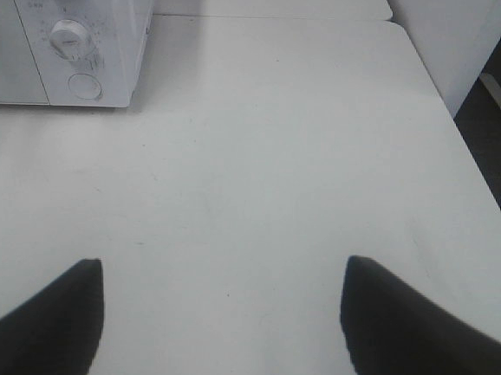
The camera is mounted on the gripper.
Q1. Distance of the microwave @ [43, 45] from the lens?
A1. That's 451 mm.

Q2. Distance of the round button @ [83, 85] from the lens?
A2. That's 488 mm.

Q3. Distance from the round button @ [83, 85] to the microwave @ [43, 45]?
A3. Somewhere around 57 mm.

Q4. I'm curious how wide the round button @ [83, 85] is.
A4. I'd put it at 36 mm.

